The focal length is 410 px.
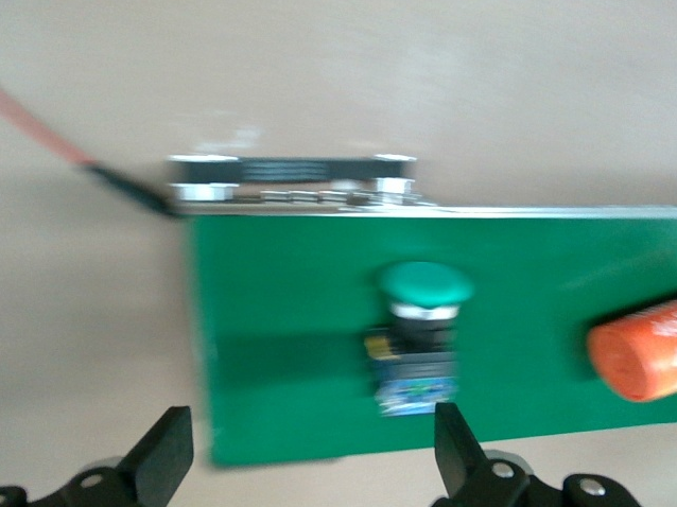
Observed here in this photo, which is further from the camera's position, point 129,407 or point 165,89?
point 129,407

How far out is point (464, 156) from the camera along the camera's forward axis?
27.5cm

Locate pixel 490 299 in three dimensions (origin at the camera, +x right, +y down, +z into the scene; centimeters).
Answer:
(8.5, 2.6, 22.9)

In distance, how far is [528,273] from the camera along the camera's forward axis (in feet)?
0.748

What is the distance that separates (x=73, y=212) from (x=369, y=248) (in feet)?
0.598

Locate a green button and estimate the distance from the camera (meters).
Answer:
(421, 332), 0.216 meters

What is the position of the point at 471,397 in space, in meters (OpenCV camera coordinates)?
(0.080, 0.087, 0.245)

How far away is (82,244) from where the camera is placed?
0.256 m

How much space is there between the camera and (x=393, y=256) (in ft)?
0.699

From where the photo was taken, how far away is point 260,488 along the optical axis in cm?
33.5

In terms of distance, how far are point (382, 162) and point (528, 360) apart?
0.147 metres

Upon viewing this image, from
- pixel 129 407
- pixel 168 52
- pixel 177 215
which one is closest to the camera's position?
pixel 168 52

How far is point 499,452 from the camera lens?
36.1cm

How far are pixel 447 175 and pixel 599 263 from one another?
10.6 cm

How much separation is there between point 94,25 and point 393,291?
0.704 feet

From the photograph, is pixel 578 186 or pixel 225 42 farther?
pixel 578 186

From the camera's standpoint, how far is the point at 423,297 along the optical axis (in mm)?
211

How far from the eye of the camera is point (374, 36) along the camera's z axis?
0.245 meters
